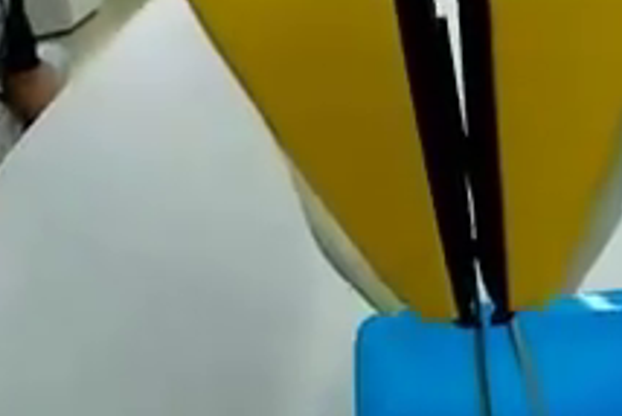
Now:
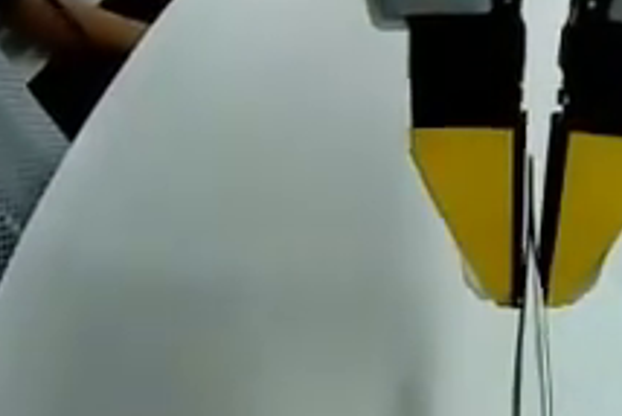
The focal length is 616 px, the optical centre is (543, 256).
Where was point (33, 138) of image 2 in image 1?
out of view
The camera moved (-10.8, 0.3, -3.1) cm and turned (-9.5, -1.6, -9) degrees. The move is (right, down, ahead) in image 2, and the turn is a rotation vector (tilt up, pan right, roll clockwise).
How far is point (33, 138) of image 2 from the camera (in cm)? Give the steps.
Match in image 1: out of view, so can't triangulate
Estimated depth ~ 20.4 cm
